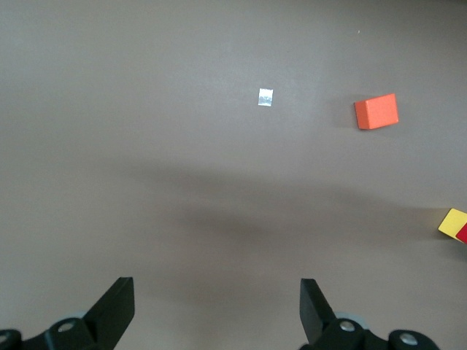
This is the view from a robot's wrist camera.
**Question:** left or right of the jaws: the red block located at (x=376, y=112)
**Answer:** Looks like right.

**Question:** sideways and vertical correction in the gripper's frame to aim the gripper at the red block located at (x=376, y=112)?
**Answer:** You'd move 24.5 centimeters right and 14.4 centimeters up.

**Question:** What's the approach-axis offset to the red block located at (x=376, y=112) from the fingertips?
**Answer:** 31.8 centimeters.

